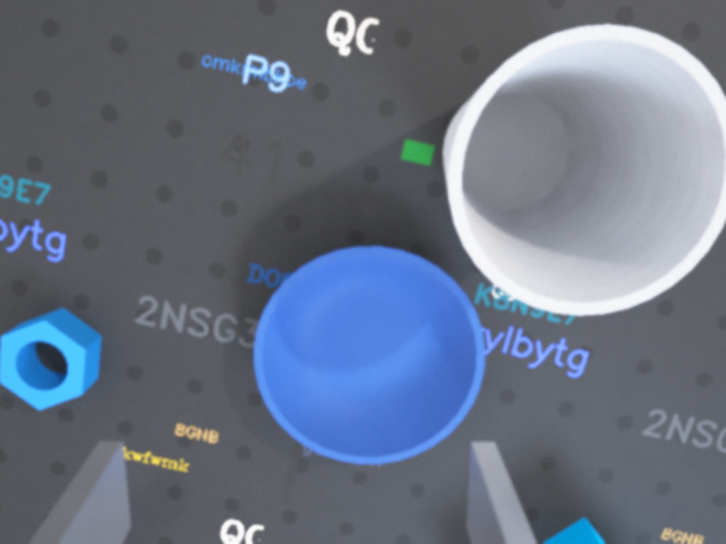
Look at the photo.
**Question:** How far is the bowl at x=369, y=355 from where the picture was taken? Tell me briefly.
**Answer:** Close to 27.2cm.

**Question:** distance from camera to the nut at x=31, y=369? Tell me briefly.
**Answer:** That's 26.8cm.

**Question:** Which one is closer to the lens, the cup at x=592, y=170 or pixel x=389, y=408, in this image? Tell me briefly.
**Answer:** It looks like the cup at x=592, y=170 is nearer.

